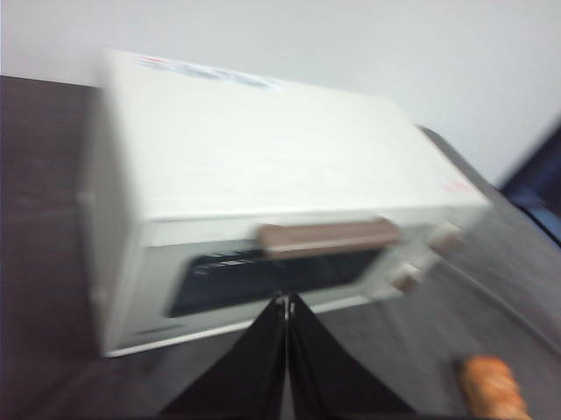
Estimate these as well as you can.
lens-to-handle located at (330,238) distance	30 cm.
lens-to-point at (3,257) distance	40 cm.
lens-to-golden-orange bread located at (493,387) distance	47 cm.
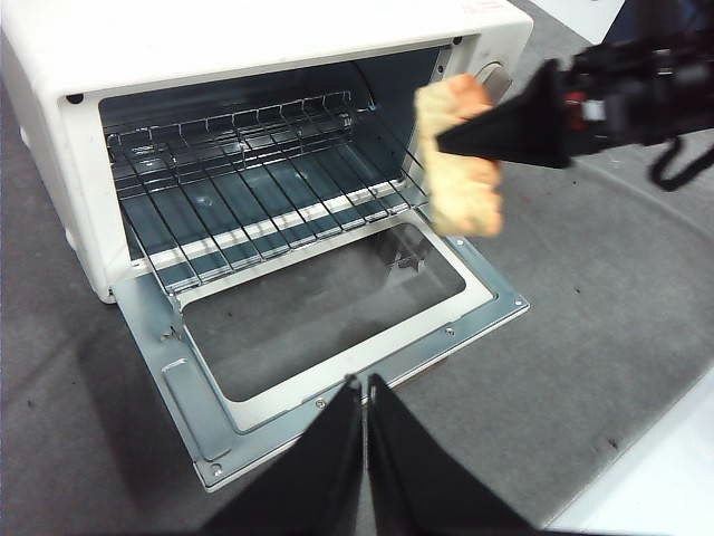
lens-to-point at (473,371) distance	43 cm.
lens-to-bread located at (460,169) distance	34 cm.
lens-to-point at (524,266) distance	52 cm.
